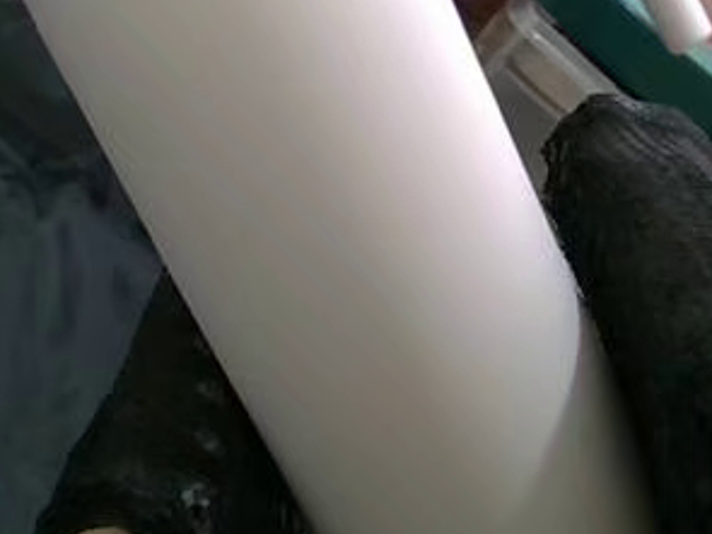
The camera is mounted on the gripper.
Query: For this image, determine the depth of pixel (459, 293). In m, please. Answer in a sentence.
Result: Seen from the camera, pixel (459, 293) lies at a depth of 0.064 m.
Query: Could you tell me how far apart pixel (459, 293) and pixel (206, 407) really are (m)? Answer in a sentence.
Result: Going straight from pixel (459, 293) to pixel (206, 407) covers 0.019 m.
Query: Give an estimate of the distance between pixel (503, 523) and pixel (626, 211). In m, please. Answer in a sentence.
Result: Taking depth into account, pixel (503, 523) and pixel (626, 211) are 0.024 m apart.
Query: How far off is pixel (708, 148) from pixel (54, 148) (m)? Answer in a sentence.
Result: The real-world distance between pixel (54, 148) and pixel (708, 148) is approximately 0.501 m.
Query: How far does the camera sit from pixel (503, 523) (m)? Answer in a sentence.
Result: Seen from the camera, pixel (503, 523) lies at a depth of 0.066 m.
